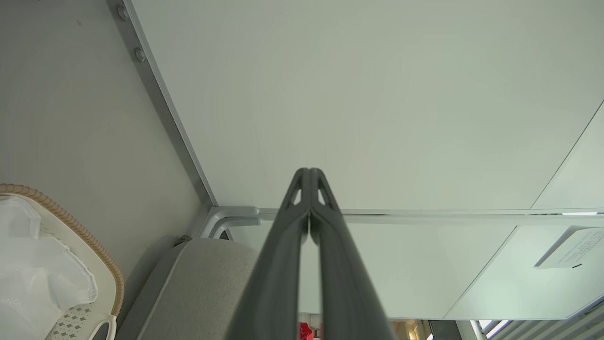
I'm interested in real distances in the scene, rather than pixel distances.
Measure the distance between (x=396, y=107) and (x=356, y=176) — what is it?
0.25 metres

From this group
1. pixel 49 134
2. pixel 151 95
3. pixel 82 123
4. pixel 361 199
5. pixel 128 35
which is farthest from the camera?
pixel 361 199

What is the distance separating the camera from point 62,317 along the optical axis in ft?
1.16

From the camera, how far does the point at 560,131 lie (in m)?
0.58

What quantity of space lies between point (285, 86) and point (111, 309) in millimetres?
558

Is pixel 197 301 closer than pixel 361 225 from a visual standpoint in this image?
Yes

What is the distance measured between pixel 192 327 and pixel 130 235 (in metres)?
0.28

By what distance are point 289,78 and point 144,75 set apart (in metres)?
0.41

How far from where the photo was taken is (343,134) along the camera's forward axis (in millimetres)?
650

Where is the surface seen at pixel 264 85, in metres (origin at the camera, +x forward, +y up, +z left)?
(0.578, 0.191, 0.099)

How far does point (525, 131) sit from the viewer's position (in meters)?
0.59

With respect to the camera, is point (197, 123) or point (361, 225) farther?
point (361, 225)

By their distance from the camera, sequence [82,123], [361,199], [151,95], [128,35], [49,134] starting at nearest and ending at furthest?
[49,134]
[82,123]
[128,35]
[151,95]
[361,199]

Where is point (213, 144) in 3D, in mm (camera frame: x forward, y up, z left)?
(703, 52, 276)

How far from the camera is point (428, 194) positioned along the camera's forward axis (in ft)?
2.52

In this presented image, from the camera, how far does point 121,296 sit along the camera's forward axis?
0.38 metres

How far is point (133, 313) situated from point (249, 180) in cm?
45.1

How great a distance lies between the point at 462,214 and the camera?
31.89 inches

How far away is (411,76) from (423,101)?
76 millimetres

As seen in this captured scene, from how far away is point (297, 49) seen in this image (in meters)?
0.52

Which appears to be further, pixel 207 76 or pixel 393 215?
pixel 393 215

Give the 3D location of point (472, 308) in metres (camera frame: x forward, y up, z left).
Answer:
(1.263, -0.839, -0.958)

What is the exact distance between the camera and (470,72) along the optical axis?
0.51 metres
